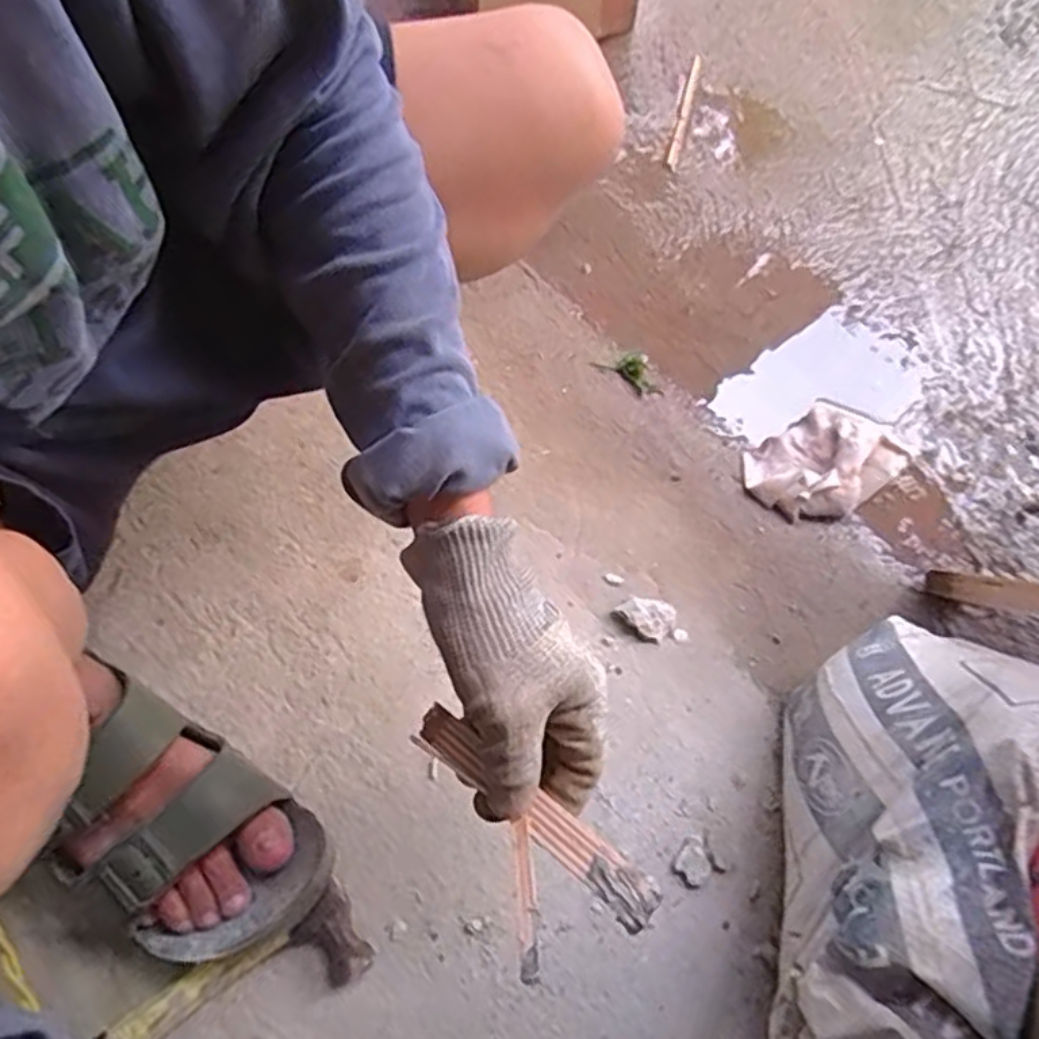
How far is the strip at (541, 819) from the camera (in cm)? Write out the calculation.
Edge pixels: (423, 716), (652, 917)
True size ≈ 14.9 cm
Size in the image = sqrt((652 - 423)^2 + (917 - 716)^2) = 305 px
Focal length ≈ 780 px
Distance = focal length * true size / size in the image = 780 * 14.9 / 305 = 38.1 cm
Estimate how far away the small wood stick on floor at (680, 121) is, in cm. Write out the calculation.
Edge pixels: (698, 54), (669, 170)
True size ≈ 13.3 cm
Size in the image = sqrt((698 - 669)^2 + (170 - 54)^2) = 120 px
Distance = focal length * true size / size in the image = 780 * 13.3 / 120 = 86.5 cm
